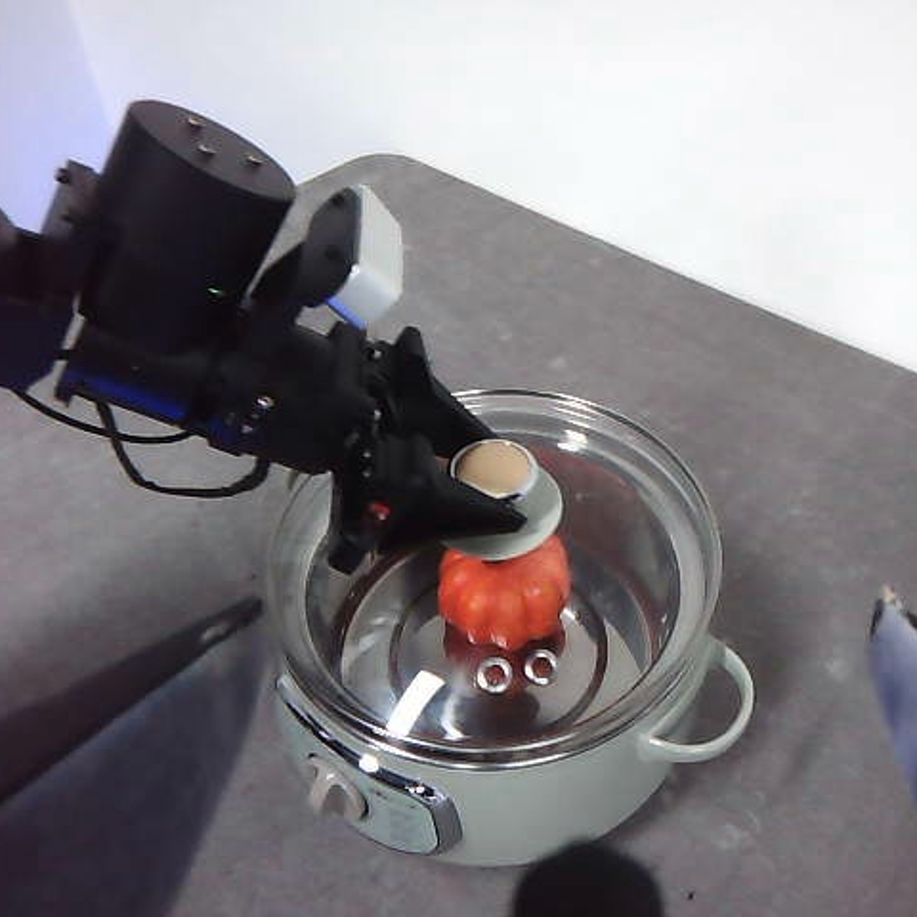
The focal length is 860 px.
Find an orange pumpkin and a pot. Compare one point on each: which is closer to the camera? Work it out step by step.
Orange pumpkin: at (505, 595), depth: about 49.3 cm
Pot: at (577, 805), depth: about 43.1 cm
Depths: 43.1 < 49.3
Answer: pot
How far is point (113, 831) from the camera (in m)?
0.09
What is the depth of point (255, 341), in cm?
35.1
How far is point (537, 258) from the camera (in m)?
0.93
